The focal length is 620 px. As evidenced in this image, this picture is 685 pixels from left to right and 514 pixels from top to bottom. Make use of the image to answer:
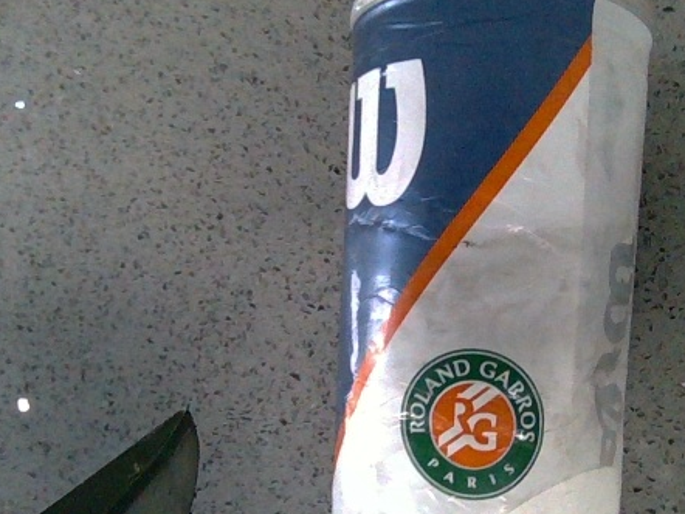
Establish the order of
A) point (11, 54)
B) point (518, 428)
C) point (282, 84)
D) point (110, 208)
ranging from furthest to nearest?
point (11, 54) → point (110, 208) → point (282, 84) → point (518, 428)

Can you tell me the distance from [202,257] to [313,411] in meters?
0.073

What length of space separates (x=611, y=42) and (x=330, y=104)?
0.114 m

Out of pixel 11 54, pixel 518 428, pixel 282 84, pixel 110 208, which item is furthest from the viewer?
pixel 11 54

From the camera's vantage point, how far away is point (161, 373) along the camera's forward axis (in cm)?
24.2

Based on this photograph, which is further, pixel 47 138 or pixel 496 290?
pixel 47 138

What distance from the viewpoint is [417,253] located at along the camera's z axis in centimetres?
12.5

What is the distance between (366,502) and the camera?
13.1cm

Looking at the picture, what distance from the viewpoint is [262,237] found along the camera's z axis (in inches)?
9.00

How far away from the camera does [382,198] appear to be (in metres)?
0.130

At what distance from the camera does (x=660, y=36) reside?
0.177 m

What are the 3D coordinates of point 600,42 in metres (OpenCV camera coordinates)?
(0.052, -0.043, 0.122)

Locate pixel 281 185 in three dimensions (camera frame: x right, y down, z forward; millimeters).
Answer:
(-22, -26, 227)

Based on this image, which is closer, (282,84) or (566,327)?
(566,327)

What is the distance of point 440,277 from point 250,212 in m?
0.122

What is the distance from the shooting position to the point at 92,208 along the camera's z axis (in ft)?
0.859

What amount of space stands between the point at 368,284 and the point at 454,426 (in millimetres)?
35

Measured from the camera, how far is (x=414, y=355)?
4.92 inches

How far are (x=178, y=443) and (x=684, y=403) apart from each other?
0.144 meters

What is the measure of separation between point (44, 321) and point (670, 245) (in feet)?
0.794

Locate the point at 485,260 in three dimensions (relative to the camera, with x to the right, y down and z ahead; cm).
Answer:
(2.9, 0.1, 12.1)

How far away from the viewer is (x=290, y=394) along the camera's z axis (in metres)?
0.219

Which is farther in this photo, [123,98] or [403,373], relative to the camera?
[123,98]
